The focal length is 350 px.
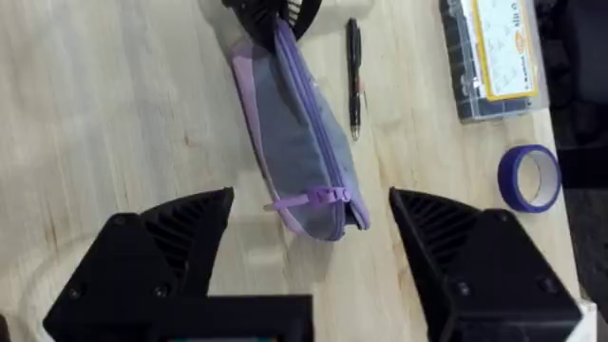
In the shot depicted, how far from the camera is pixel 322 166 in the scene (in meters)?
0.296

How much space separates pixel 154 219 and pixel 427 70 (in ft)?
1.337

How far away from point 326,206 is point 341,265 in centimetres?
12.4

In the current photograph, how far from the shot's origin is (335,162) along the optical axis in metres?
0.296

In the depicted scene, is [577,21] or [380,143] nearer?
[380,143]

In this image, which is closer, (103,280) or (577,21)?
(103,280)

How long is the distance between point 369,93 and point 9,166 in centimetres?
36.4

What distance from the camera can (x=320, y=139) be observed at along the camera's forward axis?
0.962 feet

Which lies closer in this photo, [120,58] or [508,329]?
[508,329]

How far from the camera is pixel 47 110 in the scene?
310mm

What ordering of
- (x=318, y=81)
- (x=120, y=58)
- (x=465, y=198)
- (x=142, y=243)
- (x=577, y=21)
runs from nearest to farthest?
(x=142, y=243) < (x=120, y=58) < (x=318, y=81) < (x=465, y=198) < (x=577, y=21)

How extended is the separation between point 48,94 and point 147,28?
10.8cm

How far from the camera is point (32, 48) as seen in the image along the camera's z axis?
0.307 metres

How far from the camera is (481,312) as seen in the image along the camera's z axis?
10.1 centimetres

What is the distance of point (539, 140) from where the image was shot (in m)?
0.521

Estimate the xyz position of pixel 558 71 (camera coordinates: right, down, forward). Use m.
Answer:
(1.295, -0.490, 1.797)

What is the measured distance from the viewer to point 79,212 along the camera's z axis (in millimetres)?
315

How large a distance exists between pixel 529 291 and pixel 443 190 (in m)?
0.364

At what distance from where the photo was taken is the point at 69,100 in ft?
1.036

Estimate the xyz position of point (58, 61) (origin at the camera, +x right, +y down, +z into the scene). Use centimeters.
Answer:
(-22.6, -9.5, 31.4)

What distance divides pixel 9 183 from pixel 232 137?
0.195 metres

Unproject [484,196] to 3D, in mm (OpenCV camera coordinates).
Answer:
(242, 41, 478)

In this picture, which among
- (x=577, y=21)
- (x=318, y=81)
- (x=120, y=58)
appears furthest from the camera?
(x=577, y=21)
